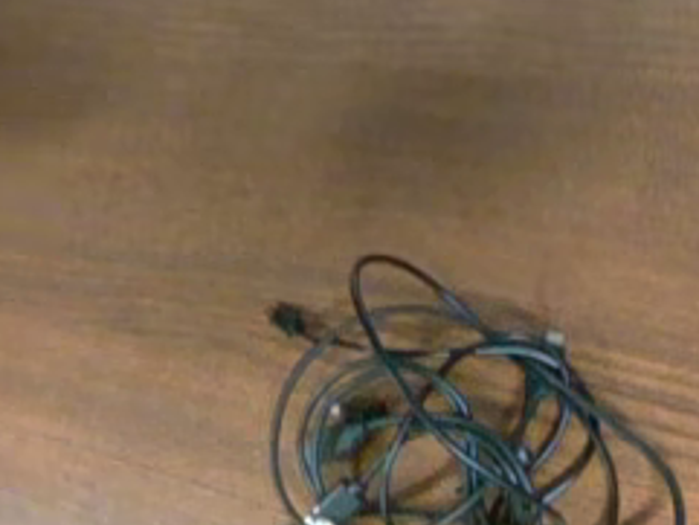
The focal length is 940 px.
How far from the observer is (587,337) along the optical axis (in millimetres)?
404

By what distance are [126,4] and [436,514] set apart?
0.39 m

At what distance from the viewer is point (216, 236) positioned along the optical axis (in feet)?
1.67

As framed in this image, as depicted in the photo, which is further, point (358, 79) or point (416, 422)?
point (358, 79)

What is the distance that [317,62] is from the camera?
1.728 feet

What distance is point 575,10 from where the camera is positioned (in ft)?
1.53

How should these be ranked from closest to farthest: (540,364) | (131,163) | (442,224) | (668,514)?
1. (668,514)
2. (540,364)
3. (442,224)
4. (131,163)

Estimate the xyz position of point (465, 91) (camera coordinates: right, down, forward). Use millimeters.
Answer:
(60, -88, 477)

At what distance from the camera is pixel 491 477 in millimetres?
391

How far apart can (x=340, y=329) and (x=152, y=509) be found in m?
0.12

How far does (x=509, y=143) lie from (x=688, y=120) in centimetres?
8.6

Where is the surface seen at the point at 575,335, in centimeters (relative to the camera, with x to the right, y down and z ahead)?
(9.9, 3.2, 40.7)

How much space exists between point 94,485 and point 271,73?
0.784 feet

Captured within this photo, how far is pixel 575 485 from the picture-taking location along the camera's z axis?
384 millimetres

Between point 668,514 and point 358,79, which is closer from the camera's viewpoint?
point 668,514

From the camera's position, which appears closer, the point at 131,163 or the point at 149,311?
the point at 149,311

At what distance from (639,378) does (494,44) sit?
0.19 m

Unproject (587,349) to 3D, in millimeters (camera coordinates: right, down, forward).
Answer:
(103, 37, 401)

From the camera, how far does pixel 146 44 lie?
590 mm

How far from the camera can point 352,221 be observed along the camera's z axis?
477 mm

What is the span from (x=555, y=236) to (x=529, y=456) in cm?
10.1

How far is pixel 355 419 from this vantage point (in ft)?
1.43

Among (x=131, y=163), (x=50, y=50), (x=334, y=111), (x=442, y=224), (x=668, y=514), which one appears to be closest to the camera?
(x=668, y=514)
